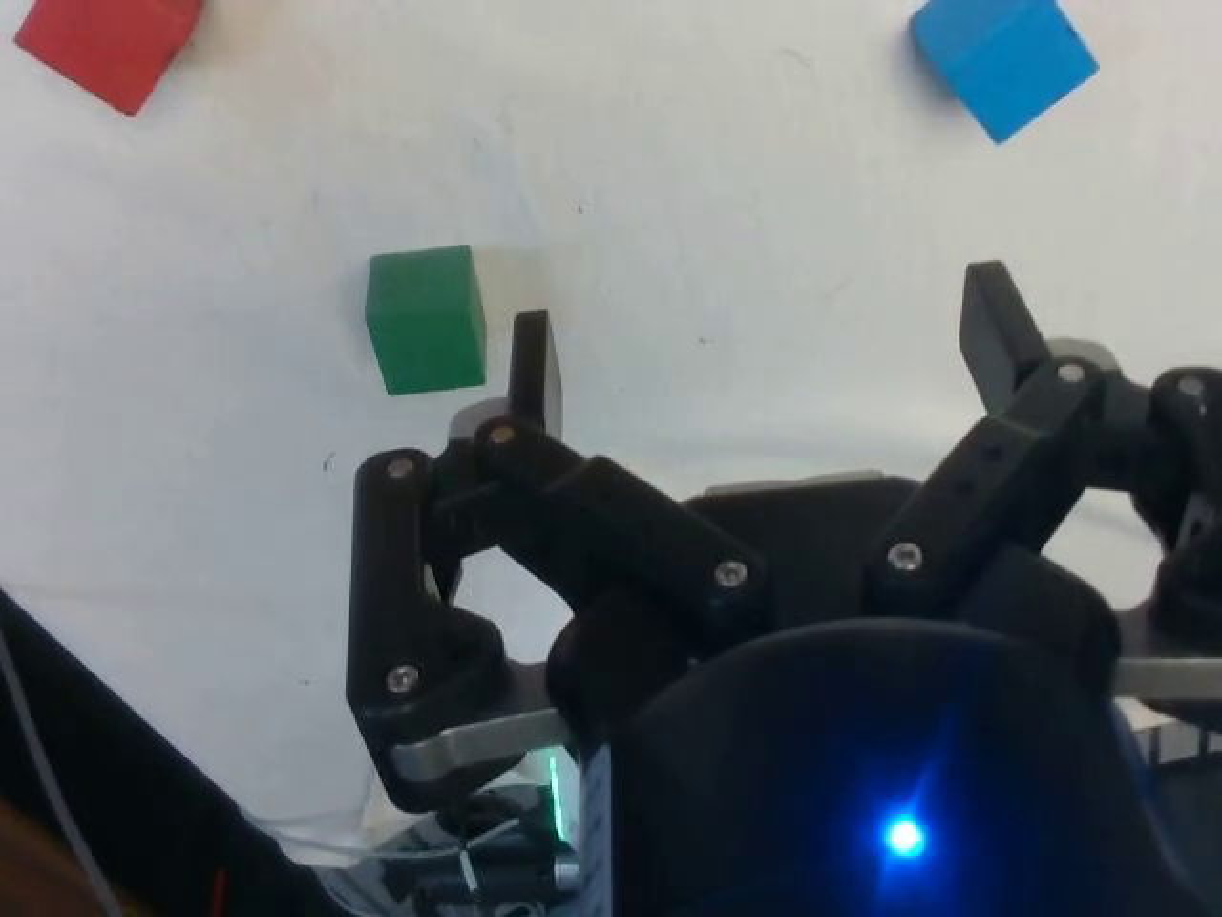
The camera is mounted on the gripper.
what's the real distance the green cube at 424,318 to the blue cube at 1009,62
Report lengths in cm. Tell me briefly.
Approximately 27.2 cm.
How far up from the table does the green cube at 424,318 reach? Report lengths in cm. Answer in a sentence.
It's 5.0 cm tall.
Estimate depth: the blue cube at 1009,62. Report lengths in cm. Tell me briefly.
Close to 47.2 cm.
